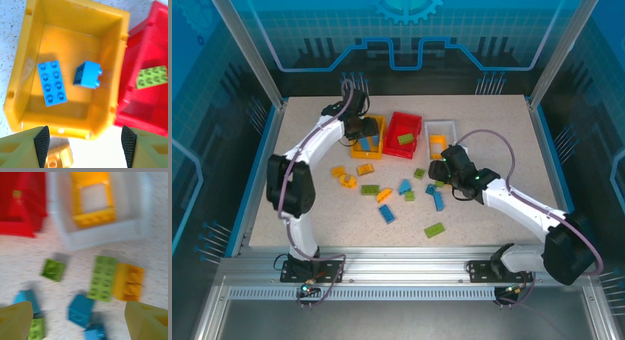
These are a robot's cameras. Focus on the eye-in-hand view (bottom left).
Is the separation between the yellow lego @ (93, 198) and the tool tip below 9 cm? Nope.
Is the separation between the white bin @ (104, 236) and the tool tip below 24 cm? Yep.
